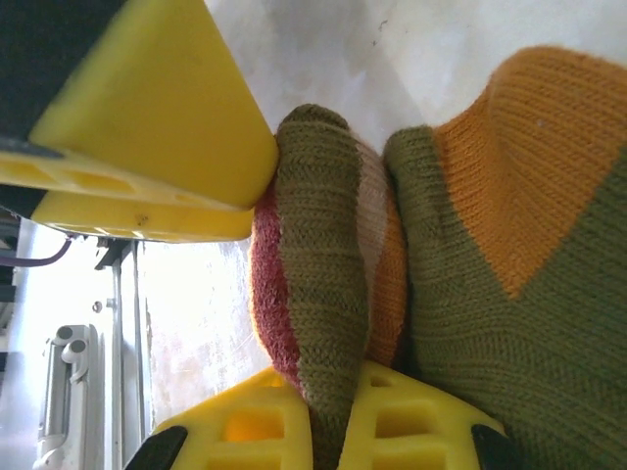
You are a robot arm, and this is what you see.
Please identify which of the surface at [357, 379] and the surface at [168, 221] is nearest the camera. the surface at [357, 379]
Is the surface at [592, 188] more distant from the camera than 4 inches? no
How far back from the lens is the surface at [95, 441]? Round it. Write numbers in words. nine inches
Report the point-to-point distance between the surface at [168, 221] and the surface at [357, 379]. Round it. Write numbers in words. three inches
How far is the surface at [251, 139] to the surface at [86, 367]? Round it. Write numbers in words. ten inches
